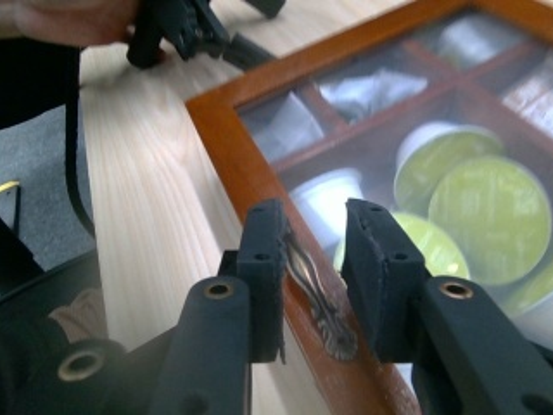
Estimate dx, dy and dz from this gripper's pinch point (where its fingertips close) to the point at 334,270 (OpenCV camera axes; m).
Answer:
(0.011, 0.016, 0.023)

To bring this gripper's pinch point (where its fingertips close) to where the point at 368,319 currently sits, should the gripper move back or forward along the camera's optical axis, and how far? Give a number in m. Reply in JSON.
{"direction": "back", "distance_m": 0.028}

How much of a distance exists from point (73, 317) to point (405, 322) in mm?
310

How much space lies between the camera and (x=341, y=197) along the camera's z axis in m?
0.166

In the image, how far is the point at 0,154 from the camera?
156.0cm

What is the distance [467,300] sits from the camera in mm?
66

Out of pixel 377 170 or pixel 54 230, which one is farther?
pixel 54 230

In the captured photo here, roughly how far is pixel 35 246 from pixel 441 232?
1.365 meters

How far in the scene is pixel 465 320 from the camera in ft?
0.200

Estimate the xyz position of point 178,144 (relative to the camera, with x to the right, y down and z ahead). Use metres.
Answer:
(-0.075, -0.049, 0.291)

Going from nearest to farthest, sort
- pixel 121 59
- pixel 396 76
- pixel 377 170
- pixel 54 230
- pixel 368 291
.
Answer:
1. pixel 368 291
2. pixel 377 170
3. pixel 396 76
4. pixel 121 59
5. pixel 54 230

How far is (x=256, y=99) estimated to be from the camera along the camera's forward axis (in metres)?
0.205

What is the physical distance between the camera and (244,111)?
0.205 meters

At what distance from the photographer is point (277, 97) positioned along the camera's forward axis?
20.8 centimetres

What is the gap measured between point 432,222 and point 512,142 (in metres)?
0.047

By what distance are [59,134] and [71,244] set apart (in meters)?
0.603

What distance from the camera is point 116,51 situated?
398 mm

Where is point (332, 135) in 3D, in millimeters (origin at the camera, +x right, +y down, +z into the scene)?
(28, -35, 185)

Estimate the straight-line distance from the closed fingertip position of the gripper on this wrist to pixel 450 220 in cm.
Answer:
8.7

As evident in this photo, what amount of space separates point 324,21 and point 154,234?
0.250 m

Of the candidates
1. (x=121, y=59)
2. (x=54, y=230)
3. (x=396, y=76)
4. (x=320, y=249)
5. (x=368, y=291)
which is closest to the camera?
(x=368, y=291)

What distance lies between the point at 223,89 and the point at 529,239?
0.164 metres

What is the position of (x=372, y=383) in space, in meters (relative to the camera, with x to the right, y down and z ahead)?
(0.023, 0.042, 0.090)

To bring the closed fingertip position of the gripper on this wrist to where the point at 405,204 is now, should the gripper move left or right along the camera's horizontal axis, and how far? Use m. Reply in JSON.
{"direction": "right", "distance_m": 0.049}

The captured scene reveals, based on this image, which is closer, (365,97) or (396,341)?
(396,341)

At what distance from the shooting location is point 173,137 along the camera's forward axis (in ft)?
0.973

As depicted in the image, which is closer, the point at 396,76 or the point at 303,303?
the point at 303,303
